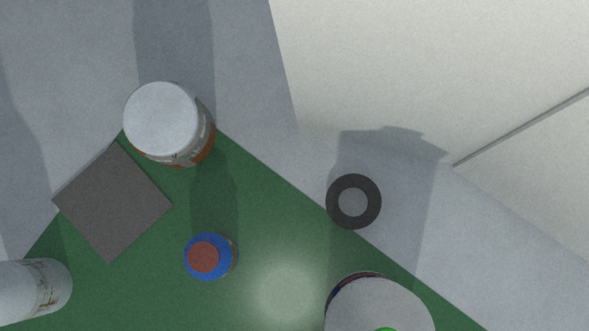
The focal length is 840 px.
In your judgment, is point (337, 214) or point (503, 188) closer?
point (503, 188)

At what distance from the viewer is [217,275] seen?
83.3cm

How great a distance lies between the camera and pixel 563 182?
0.64 metres

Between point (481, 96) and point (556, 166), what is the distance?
0.12 metres

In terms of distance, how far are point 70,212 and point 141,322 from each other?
14.1 cm

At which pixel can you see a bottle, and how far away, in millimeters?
(210, 255), 808 millimeters

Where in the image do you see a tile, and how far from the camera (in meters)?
[112, 202], 0.913 meters

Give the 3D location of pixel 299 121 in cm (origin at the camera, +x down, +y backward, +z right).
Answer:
(-4.3, -83.6, 0.5)

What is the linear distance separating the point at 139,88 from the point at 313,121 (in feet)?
0.55

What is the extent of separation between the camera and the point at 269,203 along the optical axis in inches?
35.88

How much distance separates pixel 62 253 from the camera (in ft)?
3.00

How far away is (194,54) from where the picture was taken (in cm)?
92.9

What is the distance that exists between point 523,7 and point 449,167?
1.905 ft

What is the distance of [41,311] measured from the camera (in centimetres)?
83.6

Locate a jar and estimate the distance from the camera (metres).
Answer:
(168,124), 0.798 metres

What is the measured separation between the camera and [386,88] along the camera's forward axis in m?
0.57

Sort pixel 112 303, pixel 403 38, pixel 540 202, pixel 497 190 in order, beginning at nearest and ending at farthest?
pixel 403 38 < pixel 540 202 < pixel 497 190 < pixel 112 303

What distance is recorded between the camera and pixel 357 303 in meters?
0.65

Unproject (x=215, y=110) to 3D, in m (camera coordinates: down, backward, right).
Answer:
(-0.061, -0.923, -0.087)

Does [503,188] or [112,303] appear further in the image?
[112,303]
